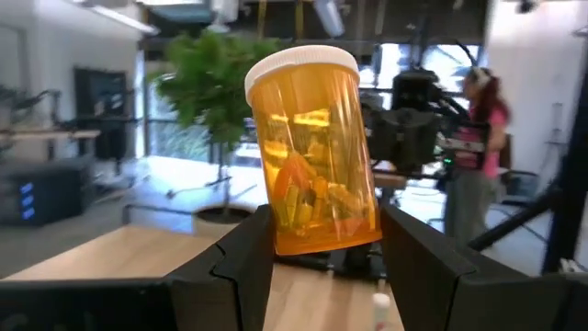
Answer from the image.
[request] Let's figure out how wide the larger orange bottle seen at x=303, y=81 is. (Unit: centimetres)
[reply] 3.7
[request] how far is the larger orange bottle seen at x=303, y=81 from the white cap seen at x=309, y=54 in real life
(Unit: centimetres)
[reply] 0.9
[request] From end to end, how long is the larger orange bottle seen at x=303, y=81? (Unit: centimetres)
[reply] 6.8
